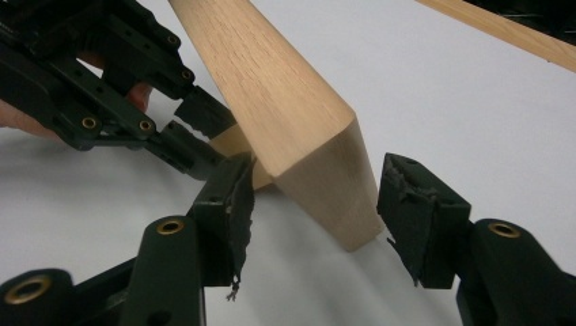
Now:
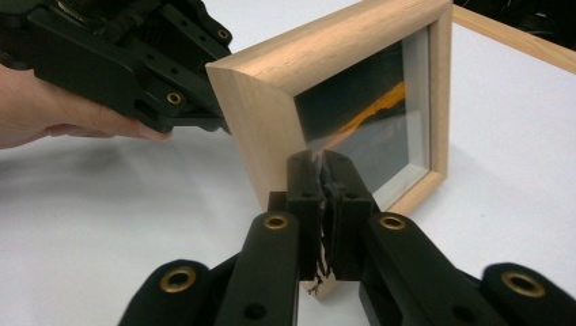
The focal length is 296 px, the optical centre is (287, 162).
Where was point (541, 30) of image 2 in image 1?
[532, 13]
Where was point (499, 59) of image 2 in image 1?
[465, 41]
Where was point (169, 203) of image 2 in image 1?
[126, 187]
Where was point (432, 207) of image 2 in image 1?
hidden
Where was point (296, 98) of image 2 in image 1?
moved
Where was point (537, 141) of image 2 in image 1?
[492, 123]
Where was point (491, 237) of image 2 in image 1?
hidden
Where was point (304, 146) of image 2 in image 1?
moved
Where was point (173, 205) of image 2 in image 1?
[130, 189]
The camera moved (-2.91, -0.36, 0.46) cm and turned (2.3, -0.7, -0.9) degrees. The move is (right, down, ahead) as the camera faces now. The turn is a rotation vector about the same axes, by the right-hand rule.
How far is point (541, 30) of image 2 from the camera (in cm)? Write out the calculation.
Same point in image 1: (532, 13)
Lens distortion: small
Corrected for the turn = (532, 13) rotated by (-2.3, 0.7, 0.9) degrees = (536, 30)
Shift in x = 536 - 541 = -5 px, too small to triangulate
Depth by eye ≈ 148.9 cm
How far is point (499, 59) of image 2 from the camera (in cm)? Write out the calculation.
Same point in image 1: (465, 41)
Lens distortion: small
Corrected for the turn = (465, 41) rotated by (-2.3, 0.7, 0.9) degrees = (469, 57)
Shift in x = 469 - 499 = -30 px
Pixels from centre = 469 - 287 = 182 px
Depth = (focal length × move right - pixels from centre × move ahead) / shift = (296 × (-2.91) - 182 × 0.46) / (-30) = (-861.36 - 83.72) / (-30) = -945.08 / (-30) = 31.5 cm
